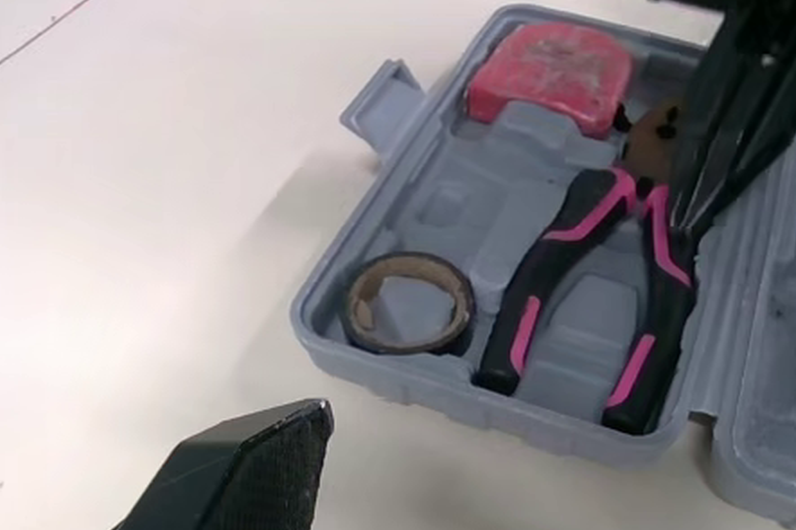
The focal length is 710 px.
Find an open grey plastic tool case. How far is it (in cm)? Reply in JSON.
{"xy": [455, 390], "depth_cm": 20.0}
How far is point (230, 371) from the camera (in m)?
0.22
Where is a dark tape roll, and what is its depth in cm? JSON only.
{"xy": [372, 304], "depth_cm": 22.6}
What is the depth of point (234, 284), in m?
0.24
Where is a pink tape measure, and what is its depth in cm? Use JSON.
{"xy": [552, 74], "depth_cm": 27.9}
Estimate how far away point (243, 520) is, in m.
0.07
